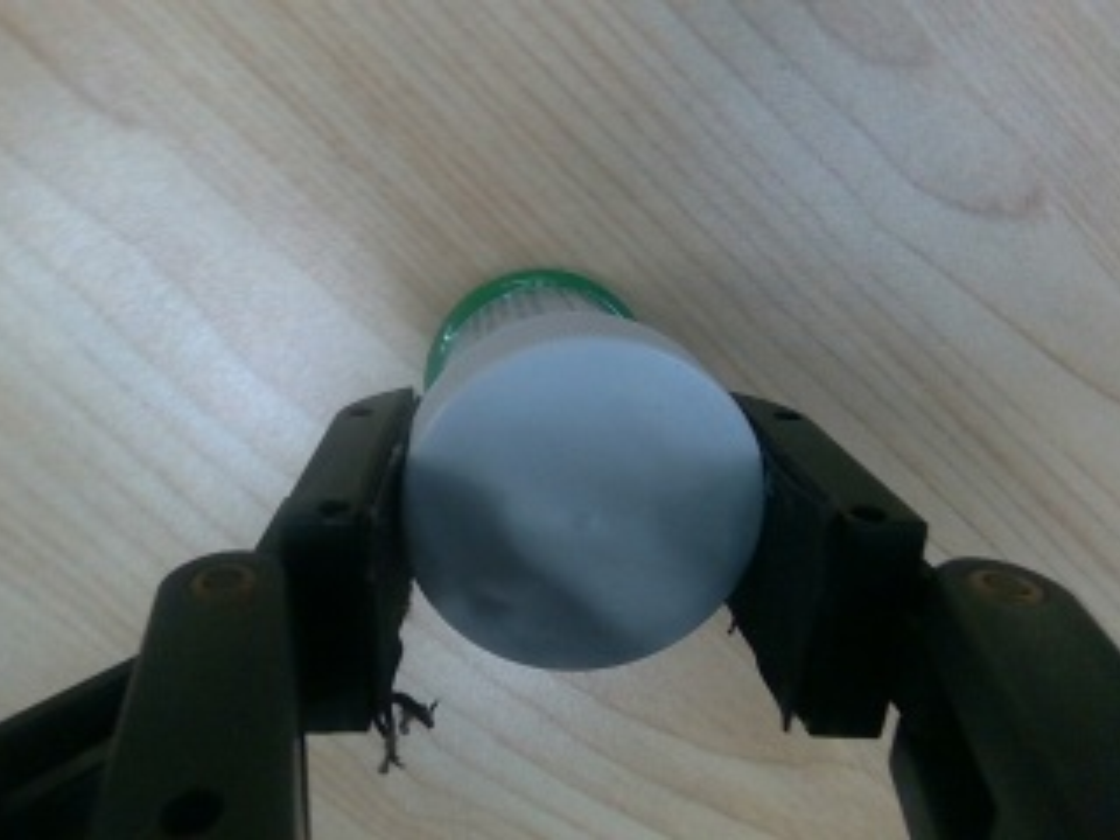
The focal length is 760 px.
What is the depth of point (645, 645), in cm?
8.3
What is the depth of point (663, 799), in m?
0.168
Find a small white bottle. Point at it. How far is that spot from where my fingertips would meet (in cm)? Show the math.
Where the fingertips would meet: pixel (549, 463), depth ≈ 11.2 cm
Small white bottle: pixel (586, 470), depth ≈ 7.9 cm
Ahead = object depth - fingertip depth = 7.9 - 11.2 = -3.3 cm
Right of the fingertips ≈ 0.1 cm
Down from the fingertips ≈ -0.1 cm
Straight-line distance = sqrt(ahead^2 + right^2 + down^2) = sqrt((-3.3)^2 + 0.1^2 + (-0.1)^2) = 3.3 cm
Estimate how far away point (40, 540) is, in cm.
14.4
